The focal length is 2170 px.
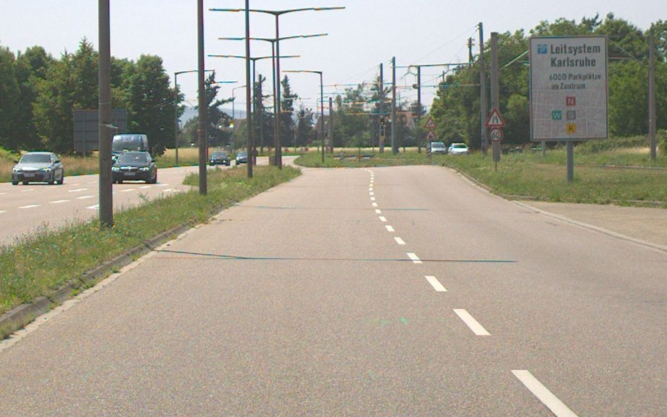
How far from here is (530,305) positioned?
22.2 m

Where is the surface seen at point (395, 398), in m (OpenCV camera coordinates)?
(0.39, 1.17, 13.58)

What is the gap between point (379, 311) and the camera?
21.0 meters

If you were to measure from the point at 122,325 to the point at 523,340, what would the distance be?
11.8 ft

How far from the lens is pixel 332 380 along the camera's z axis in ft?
47.9

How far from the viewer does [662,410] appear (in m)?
13.1

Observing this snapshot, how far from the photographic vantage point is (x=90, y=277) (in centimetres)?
2430

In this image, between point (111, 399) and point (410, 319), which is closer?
point (111, 399)

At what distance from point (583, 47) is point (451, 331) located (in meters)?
49.2

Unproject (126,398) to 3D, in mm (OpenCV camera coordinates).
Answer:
(-1278, 1167, 13403)

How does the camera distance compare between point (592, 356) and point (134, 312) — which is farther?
point (134, 312)

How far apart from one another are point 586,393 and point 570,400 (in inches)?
20.3

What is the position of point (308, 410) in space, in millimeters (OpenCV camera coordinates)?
(-148, 1187, 12923)

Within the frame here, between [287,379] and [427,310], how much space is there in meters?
6.74

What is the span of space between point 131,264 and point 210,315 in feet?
24.6

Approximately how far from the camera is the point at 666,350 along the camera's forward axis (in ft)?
56.6

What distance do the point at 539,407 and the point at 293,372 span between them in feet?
8.30

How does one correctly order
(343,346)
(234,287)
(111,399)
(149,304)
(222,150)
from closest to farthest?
(111,399) → (343,346) → (149,304) → (234,287) → (222,150)

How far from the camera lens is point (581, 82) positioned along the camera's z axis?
67.3 meters

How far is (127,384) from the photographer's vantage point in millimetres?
14204

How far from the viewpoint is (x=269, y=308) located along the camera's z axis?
70.1 ft

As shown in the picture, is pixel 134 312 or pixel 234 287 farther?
pixel 234 287

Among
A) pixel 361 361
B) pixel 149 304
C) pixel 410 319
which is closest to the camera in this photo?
pixel 361 361
